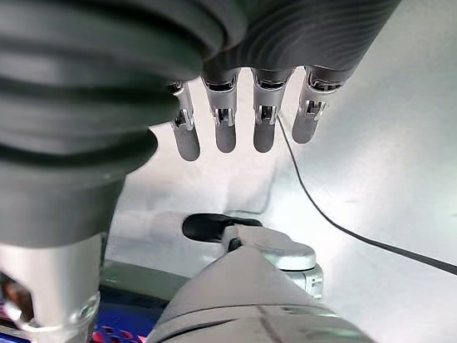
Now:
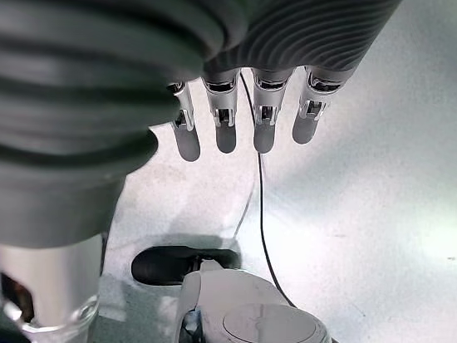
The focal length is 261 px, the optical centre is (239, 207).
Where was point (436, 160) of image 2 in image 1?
[440, 126]
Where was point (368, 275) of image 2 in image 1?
[377, 233]
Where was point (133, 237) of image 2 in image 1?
[179, 213]
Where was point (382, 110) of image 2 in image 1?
[386, 84]
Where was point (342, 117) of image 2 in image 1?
[348, 95]
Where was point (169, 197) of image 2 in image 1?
[204, 179]
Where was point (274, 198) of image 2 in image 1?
[290, 173]
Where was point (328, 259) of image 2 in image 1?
[340, 221]
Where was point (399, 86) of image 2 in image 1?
[402, 60]
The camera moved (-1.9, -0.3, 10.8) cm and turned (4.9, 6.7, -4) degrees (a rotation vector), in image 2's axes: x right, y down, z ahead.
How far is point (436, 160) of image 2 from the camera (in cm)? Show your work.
In image 1: (440, 126)
Lens distortion: small
With the camera's turn undone = (440, 126) rotated by (-4.9, -6.7, 4) degrees = (396, 167)
Shift in x = 396 - 436 = -40 px
Pixels from centre = 396 - 239 = 157 px
Depth = (focal length * move right - pixels from centre * move ahead) / shift = (261 * (-1.9) - 157 * 10.8) / (-40) = (-495.9 - 1695.6) / (-40) = -2191.5 / (-40) = 54.8 cm
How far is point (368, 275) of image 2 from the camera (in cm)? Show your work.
In image 1: (377, 233)
Lens distortion: small
With the camera's turn undone = (377, 233) rotated by (-4.9, -6.7, 4) degrees = (339, 262)
Shift in x = 339 - 368 = -29 px
Pixels from centre = 339 - 239 = 100 px
Depth = (focal length * move right - pixels from centre * move ahead) / shift = (261 * (-1.9) - 100 * 10.8) / (-29) = (-495.9 - 1080) / (-29) = -1575.9 / (-29) = 54.3 cm
